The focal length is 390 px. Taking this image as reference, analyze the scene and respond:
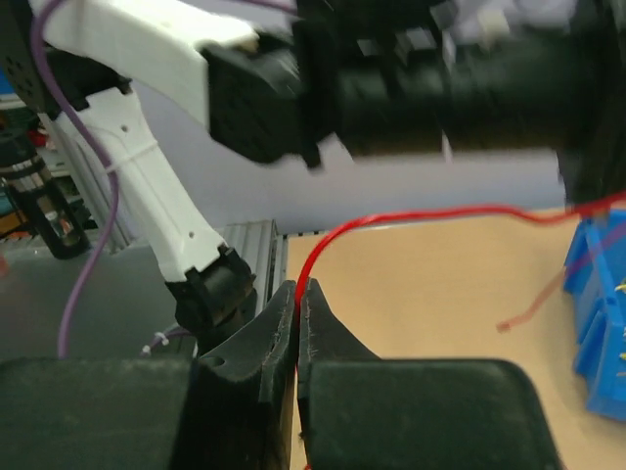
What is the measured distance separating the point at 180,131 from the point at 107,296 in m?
0.29

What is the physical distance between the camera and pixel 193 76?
0.760 ft

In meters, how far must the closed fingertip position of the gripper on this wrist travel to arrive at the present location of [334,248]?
0.51

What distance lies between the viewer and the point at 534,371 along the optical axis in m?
0.43

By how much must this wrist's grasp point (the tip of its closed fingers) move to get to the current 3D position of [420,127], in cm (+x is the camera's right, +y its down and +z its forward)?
(5.4, -7.0, 3.0)

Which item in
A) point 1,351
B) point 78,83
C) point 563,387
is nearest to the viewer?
point 78,83

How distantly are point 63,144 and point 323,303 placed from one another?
0.67m

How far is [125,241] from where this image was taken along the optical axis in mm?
729

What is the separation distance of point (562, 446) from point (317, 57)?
16.27 inches

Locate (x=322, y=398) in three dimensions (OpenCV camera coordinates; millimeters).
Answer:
(1, 13, 32)

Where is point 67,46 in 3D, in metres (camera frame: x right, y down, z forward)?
(-0.195, -0.150, 0.301)

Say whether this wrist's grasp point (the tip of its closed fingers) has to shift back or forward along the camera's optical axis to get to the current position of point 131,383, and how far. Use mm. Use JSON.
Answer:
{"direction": "back", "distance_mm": 116}

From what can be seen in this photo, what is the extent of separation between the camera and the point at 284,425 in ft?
0.21

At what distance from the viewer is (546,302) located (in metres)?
0.51

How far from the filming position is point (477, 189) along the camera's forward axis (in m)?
0.70

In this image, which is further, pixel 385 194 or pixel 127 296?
pixel 385 194

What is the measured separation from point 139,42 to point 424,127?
19.7 cm

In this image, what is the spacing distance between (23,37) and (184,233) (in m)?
0.20

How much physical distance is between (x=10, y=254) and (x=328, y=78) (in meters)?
0.86

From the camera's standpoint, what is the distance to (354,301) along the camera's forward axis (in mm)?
555

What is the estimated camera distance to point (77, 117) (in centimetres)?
34.6

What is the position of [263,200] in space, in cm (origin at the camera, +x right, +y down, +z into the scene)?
(-9.5, -6.9, 71.5)

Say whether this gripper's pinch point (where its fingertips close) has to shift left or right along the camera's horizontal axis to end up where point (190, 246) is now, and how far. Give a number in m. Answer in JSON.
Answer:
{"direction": "left", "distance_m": 0.126}

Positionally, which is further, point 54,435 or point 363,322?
point 363,322

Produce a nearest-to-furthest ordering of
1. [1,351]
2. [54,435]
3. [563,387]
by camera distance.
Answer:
[54,435] < [563,387] < [1,351]

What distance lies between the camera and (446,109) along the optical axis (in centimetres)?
17.0

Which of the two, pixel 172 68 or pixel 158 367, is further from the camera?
pixel 172 68
